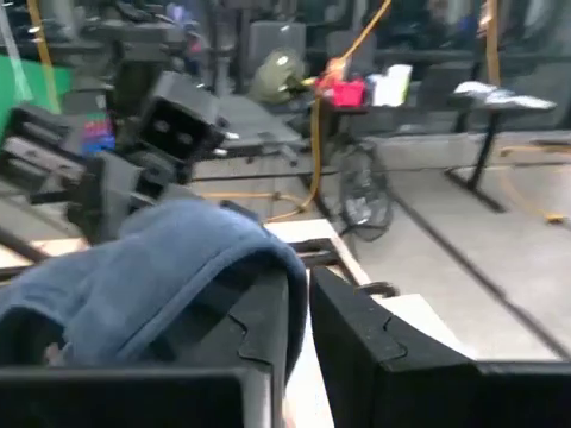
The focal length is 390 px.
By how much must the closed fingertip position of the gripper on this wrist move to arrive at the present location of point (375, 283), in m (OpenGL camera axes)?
(0.162, -0.111, -0.616)

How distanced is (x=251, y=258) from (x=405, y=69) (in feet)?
8.220

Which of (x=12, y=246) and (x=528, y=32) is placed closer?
(x=12, y=246)

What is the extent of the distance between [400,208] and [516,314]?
111.7cm

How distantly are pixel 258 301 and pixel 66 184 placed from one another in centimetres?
22.4

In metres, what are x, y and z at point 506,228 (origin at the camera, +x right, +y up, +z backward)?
(1.528, -0.103, -2.742)

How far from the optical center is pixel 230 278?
0.342ft

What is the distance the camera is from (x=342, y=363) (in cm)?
7.7

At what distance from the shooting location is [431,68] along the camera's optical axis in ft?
8.390

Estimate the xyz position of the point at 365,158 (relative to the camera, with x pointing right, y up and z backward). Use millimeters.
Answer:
(504, 349, -2461)

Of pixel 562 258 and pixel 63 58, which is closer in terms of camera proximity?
pixel 562 258

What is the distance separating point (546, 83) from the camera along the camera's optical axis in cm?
411.6

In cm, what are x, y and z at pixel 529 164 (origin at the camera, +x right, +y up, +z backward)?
(237.1, 48.0, -384.6)

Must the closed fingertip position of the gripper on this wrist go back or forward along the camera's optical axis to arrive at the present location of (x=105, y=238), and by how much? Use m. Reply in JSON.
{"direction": "forward", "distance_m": 0.103}

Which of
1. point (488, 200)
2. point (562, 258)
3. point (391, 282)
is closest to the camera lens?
point (391, 282)

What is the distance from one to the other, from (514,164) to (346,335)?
4367 millimetres

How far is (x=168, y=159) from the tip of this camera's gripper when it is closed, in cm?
20.2

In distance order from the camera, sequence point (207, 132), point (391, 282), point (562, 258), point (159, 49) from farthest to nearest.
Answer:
point (562, 258) > point (391, 282) > point (159, 49) > point (207, 132)

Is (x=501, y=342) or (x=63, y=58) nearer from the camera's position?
(x=501, y=342)

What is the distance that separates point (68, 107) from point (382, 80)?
2598 mm

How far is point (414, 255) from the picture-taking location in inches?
93.79

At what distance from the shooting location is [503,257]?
243.0 centimetres

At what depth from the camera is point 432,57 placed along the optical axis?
148.18 inches

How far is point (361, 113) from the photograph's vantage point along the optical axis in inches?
94.19

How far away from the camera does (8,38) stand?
2.975 metres

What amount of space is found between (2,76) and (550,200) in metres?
4.548

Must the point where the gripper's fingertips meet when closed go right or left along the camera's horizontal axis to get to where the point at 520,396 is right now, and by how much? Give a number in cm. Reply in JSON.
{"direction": "right", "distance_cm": 1.7}
